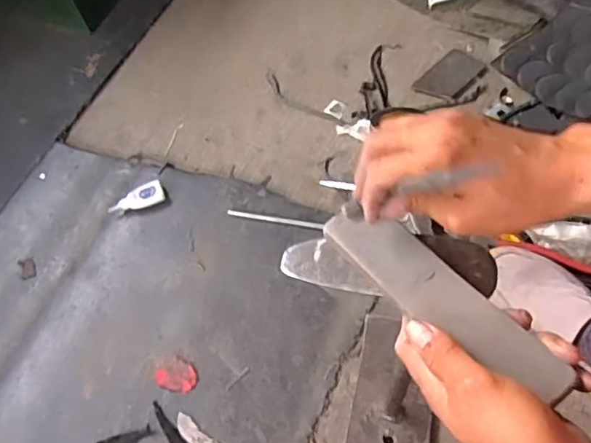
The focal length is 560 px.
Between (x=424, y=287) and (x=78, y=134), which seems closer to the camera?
(x=424, y=287)

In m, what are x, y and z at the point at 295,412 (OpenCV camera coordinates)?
(-0.001, 0.239, 0.698)

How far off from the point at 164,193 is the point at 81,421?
0.349m

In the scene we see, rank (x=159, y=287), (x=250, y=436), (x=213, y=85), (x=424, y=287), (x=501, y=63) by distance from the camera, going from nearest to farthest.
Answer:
(x=424, y=287), (x=250, y=436), (x=159, y=287), (x=501, y=63), (x=213, y=85)

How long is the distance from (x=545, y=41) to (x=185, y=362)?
0.739 m

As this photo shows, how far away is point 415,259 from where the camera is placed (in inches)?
15.69

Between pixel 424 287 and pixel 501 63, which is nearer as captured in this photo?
pixel 424 287

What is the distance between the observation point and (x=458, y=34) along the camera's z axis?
1.006 metres

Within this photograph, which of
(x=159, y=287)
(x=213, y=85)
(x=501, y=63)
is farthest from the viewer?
(x=213, y=85)

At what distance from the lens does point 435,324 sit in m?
0.370

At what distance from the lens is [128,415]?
2.312ft

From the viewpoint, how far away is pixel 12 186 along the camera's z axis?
89.7 centimetres

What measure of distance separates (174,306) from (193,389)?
0.122 m

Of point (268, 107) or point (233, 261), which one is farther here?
point (268, 107)

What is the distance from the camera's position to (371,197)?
0.380m

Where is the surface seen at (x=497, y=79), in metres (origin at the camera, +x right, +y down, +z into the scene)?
(0.339, -0.238, 0.937)

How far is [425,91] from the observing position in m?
0.958

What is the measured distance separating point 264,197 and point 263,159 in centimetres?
8.3

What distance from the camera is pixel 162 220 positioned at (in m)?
0.859

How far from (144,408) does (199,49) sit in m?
0.656

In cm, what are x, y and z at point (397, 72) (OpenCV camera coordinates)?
(17.9, -26.3, 98.3)

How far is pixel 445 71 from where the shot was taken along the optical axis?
3.204ft

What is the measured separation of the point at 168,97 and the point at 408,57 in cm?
43.9
